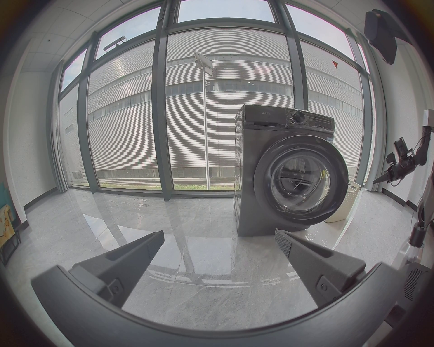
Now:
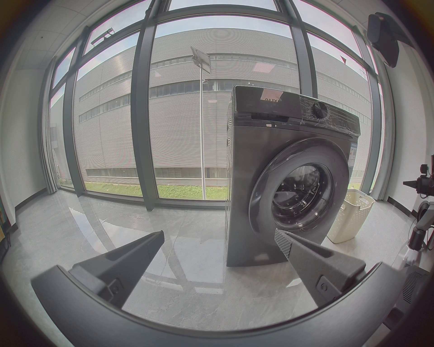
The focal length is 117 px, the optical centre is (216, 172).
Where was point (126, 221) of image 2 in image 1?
[147, 210]
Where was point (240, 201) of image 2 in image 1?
[248, 177]
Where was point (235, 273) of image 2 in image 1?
[245, 241]
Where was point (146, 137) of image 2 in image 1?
[165, 137]
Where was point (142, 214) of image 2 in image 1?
[160, 204]
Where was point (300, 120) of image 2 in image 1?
[285, 124]
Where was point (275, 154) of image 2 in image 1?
[269, 146]
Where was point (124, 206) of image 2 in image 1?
[142, 198]
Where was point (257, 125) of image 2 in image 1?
[257, 128]
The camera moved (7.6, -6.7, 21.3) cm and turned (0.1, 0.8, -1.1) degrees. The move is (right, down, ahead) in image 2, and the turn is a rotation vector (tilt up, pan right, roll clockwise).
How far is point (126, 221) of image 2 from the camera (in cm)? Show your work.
Match in image 1: (147, 210)
Lens distortion: too large to triangulate
Depth ≈ 86.3 cm
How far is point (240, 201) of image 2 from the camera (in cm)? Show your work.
Match in image 1: (248, 177)
Lens distortion: small
Corrected for the turn = (248, 177) rotated by (-0.1, -0.8, 1.1) degrees = (246, 178)
Disparity in y = 178 - 201 = -23 px
Pixels from centre = 178 - 172 = 6 px
Depth = (focal length · move down - pixels from centre · move ahead) / disparity = (117 · (-6.7) - 6 · 21.3) / (-23) = (-783.9 - 127.8) / (-23) = -911.7 / (-23) = 39.6 cm
